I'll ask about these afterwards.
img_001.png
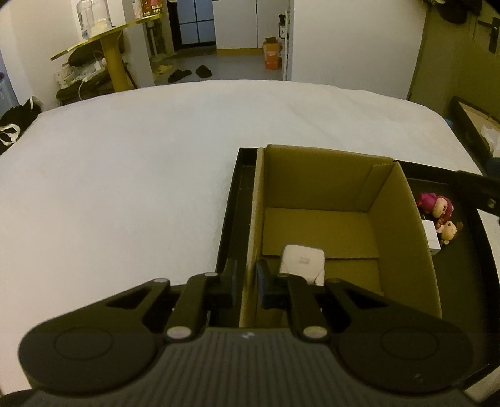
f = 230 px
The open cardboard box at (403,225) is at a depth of 7.1 in.
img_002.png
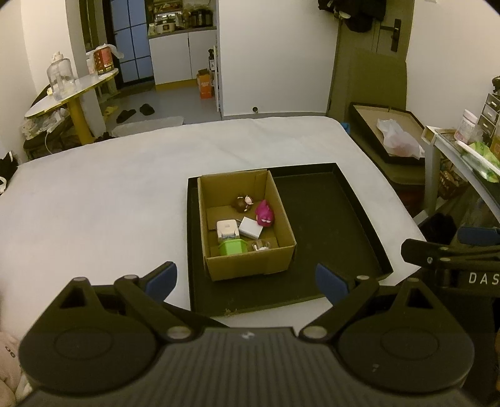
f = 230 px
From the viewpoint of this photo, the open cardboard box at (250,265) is 14.2 in away.
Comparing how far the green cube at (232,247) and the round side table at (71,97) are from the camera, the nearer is the green cube.
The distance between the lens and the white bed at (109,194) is 22.0 in.
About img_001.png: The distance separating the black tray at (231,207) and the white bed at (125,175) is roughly 8.0 in.
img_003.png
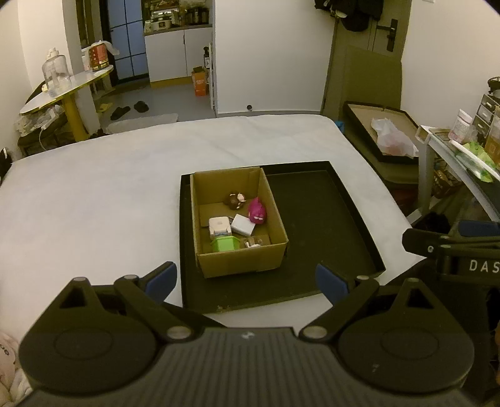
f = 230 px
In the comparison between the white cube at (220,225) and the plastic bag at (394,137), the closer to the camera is the white cube.
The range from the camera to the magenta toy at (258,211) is 18.0 in.
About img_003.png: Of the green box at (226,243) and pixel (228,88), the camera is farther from pixel (228,88).
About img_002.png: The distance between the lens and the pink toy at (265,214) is 18.0 in.
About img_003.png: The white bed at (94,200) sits 20.7 in from the camera.
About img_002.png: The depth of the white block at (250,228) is 17.9 in.
